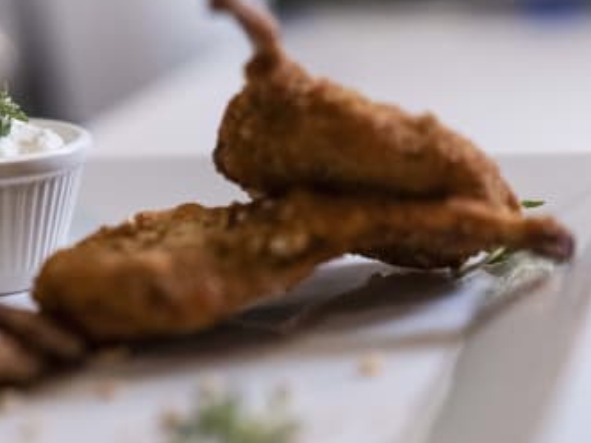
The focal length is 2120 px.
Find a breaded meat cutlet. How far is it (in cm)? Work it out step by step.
Position in the image: (259, 256)
Endpoints: (34, 288), (549, 218)
Size in pixels = sqrt((549 - 34)**2 + (288 - 218)**2) = 520 px
Real size ~ 13.5 cm
Depth = focal length * real size / size in pixels = 2120 * 13.5 / 520 = 55.0 cm
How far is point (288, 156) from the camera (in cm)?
56.0
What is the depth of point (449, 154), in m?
0.555
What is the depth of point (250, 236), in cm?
55.3
